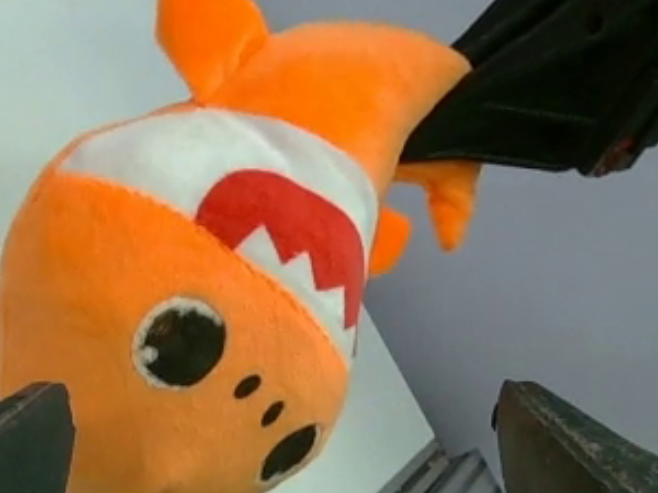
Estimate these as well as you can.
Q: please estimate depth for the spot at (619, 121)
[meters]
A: 0.307 meters
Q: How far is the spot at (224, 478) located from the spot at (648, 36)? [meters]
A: 0.198 meters
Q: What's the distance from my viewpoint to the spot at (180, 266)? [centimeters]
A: 21.0 centimeters
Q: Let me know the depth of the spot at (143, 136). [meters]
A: 0.223 meters
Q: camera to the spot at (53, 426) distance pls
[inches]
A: 5.4 inches
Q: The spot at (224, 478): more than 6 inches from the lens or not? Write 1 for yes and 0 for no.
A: 1
